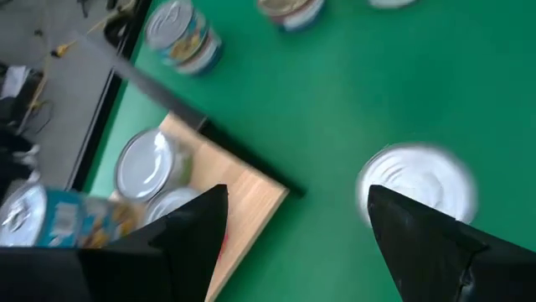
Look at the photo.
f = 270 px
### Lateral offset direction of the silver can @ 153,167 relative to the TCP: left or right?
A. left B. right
A

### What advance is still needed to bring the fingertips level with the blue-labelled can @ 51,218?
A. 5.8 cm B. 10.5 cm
B

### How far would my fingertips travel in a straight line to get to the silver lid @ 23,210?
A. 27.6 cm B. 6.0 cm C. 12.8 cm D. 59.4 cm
A

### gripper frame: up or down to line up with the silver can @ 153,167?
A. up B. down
B

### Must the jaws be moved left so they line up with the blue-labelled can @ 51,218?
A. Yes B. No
A

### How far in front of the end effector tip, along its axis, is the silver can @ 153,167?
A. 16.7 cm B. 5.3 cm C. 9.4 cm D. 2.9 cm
A

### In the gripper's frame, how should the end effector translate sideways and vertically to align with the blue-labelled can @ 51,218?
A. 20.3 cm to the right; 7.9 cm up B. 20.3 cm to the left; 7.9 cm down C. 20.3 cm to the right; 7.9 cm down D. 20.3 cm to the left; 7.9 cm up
B

